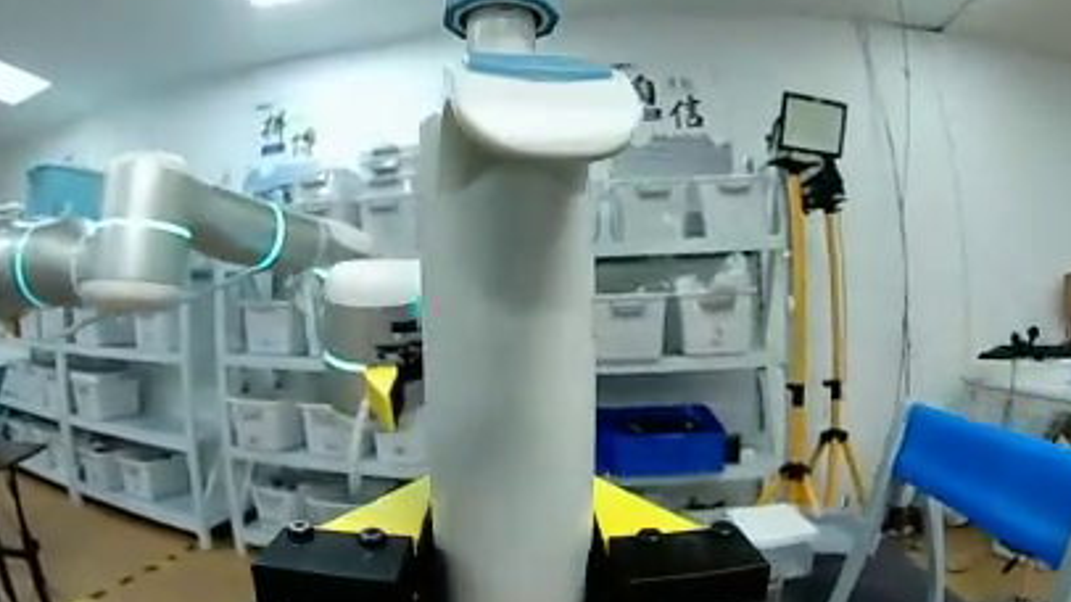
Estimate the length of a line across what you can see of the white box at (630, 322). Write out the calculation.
Physical size ≈ 23.2 cm
Opposite edges: (630, 294), (630, 360)
Apparent size = 360 - 294 = 66 px
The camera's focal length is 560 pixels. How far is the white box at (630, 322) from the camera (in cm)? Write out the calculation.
Depth = focal length · physical size / apparent size = 560 · 23.2 / 66 = 196.8 cm
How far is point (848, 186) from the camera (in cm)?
235.3
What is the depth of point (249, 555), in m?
2.172
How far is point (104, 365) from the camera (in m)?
2.763
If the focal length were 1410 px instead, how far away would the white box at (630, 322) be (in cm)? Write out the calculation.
Depth = focal length · physical size / apparent size = 1410 · 23.2 / 66 = 495.6 cm
